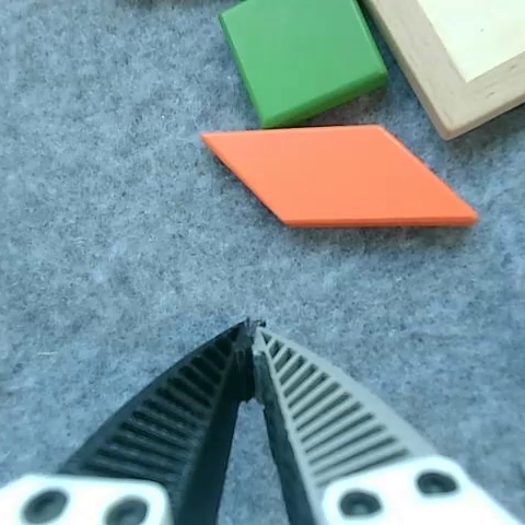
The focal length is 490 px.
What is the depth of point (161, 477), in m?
0.082
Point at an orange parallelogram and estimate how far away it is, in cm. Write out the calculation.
Location: (341, 174)
Endpoints: (339, 126), (340, 227)
Span in pixels = √((340 − 339)² + (227 − 126)²) = 101 px
Real span ≈ 2.5 cm
Depth = focal length × real span ÷ span in pixels = 490 × 2.5 ÷ 101 = 12.1 cm
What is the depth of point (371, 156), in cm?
12.3
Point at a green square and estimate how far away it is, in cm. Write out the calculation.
Location: (303, 55)
Endpoints: (240, 75), (367, 23)
Span in pixels = √((367 − 240)² + (75 − 23)²) = 137 px
Real span ≈ 3.5 cm
Depth = focal length × real span ÷ span in pixels = 490 × 3.5 ÷ 137 = 12.5 cm
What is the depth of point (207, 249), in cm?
14.1
